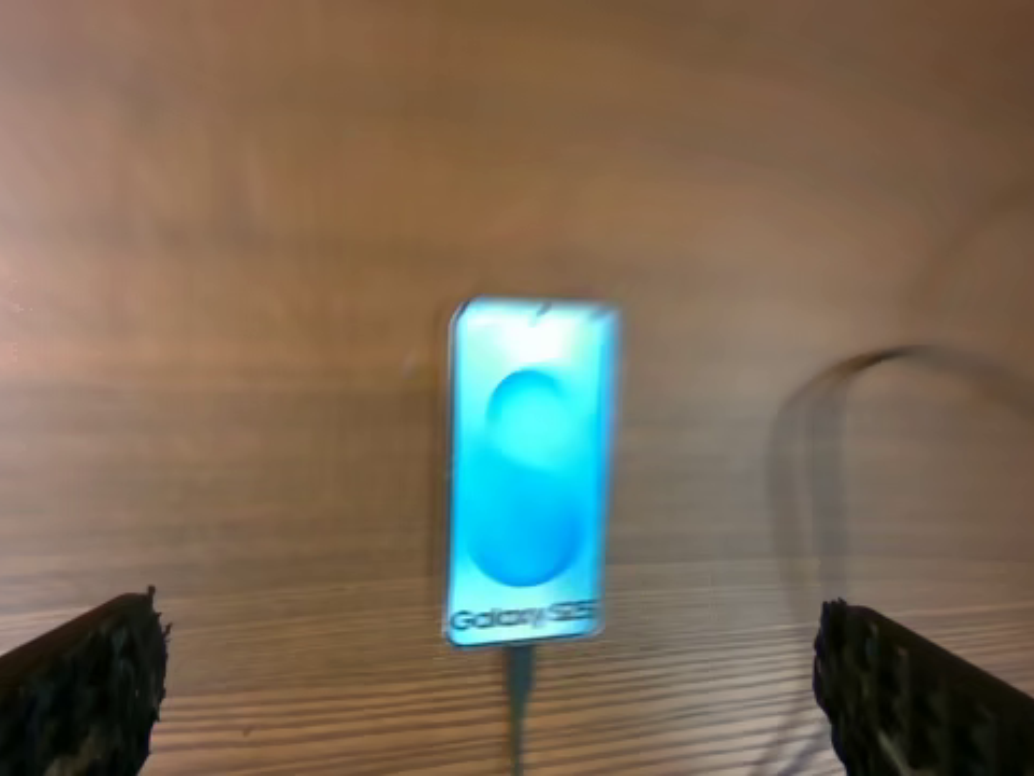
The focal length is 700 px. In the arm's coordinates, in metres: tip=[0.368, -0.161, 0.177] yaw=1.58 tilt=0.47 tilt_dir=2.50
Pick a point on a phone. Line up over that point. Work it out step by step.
Phone: at (533, 345)
Spot straight below the gripper: (358, 433)
Error right in the image ≈ 0.069 m
Error up in the image ≈ 0.034 m
Image right, in the arm's axes = (cos(yaw), sin(yaw)) = (cos(1.58), sin(1.58)) = (-0.009, 1.000)
Image up, in the arm's axes = (-sin(yaw), cos(yaw)) = (-1.000, -0.009)
Move = error right × image right + error up × image up = 0.069 × (-0.009, 1.000) + 0.034 × (-1.000, -0.009) = (-0.035, 0.069) m
Target = tip + move = (0.368, -0.161) + (-0.035, 0.069) = (0.333, -0.092) m
Length of the move = √((-0.035)² + 0.069²) = 0.077 m
Lined up already (within 0.02 m)? 0.077 ≥ 0.02, so no
